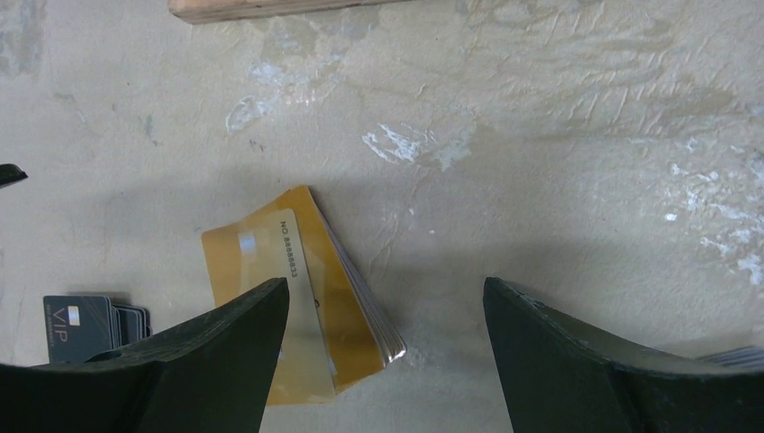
- Is the dark VIP card at (77, 315) right of the gripper or left of it?
(a) left
(b) right
- a
- How much approach distance remains between the fingertips and the dark VIP card at (77, 315)?
(a) 5.1 centimeters
(b) 8.8 centimeters
(c) 3.0 centimeters
(d) 1.7 centimeters
- c
